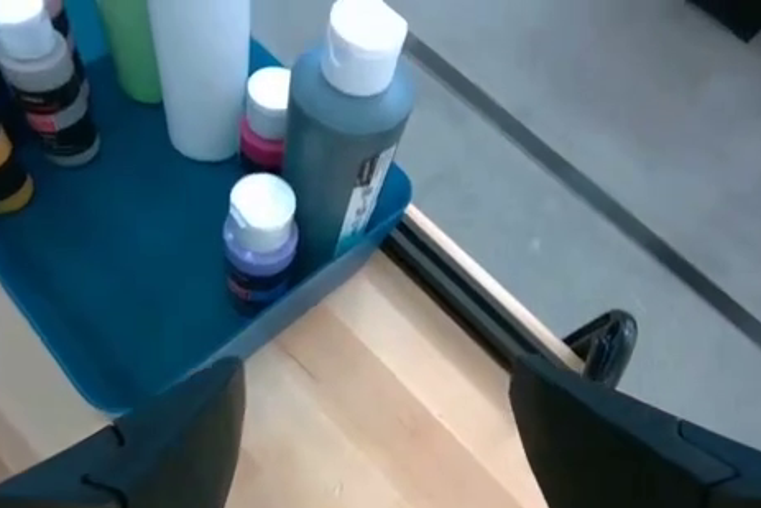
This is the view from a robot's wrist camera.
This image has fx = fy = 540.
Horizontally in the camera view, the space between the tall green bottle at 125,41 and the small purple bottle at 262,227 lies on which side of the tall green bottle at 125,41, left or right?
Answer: right
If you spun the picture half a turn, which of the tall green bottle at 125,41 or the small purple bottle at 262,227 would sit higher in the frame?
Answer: the small purple bottle
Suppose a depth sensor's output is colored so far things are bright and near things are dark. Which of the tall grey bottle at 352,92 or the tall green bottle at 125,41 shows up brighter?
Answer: the tall green bottle
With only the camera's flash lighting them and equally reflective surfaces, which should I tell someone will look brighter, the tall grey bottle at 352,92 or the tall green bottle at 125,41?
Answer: the tall grey bottle
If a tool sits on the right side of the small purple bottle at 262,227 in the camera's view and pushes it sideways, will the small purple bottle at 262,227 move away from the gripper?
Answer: yes
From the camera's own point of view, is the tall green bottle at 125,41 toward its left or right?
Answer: left
